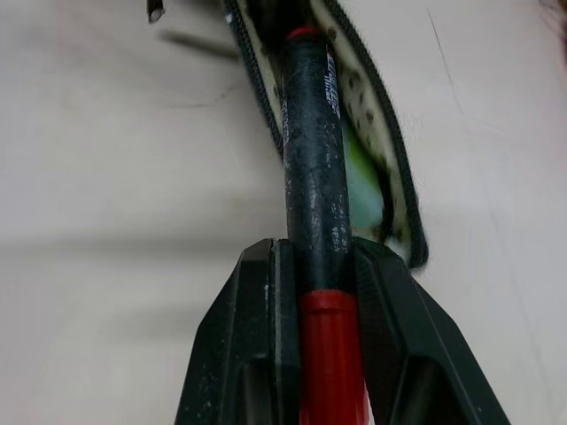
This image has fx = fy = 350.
Seen from the camera, the surface at (274, 71) lies at a depth of 13 centimetres.
For the surface at (312, 137) versus the surface at (68, 101), the deeper object is the surface at (68, 101).
The surface at (474, 119) is at a depth of 29 centimetres.
The surface at (283, 241) has a depth from the camera of 9 centimetres.
Measured from the camera, the surface at (284, 127) is 11 centimetres away.
Looking through the camera, the surface at (389, 295) is about 7 centimetres away.
